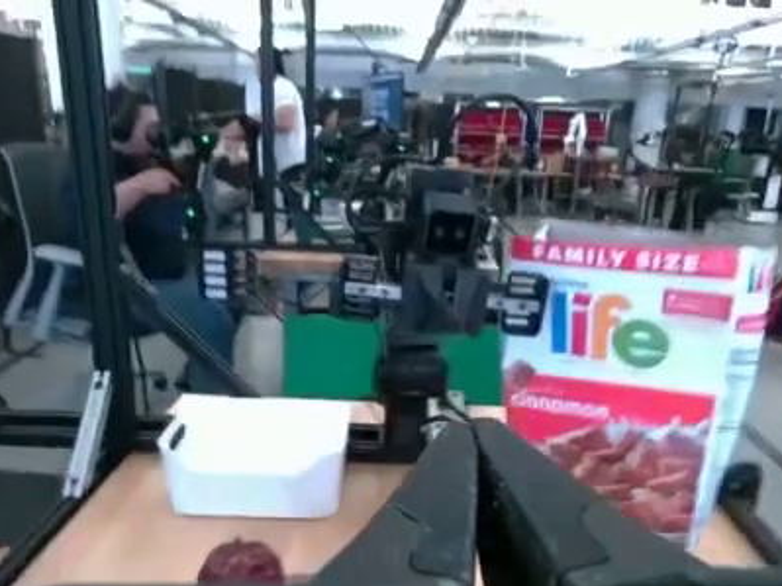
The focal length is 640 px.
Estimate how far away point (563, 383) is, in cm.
63.3
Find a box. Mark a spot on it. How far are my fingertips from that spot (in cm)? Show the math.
Where the fingertips would meet: pixel (462, 460), depth ≈ 10.9 cm
Box: pixel (630, 375), depth ≈ 59.5 cm
Forward = object depth - fingertip depth = 59.5 - 10.9 = 48.6 cm
Right of the fingertips ≈ 20.5 cm
Down from the fingertips ≈ 0.3 cm
Distance = √(forward² + right² + down²) = √(48.6² + 20.5² + 0.3²) = 52.7 cm
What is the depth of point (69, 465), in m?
0.769
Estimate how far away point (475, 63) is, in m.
4.518
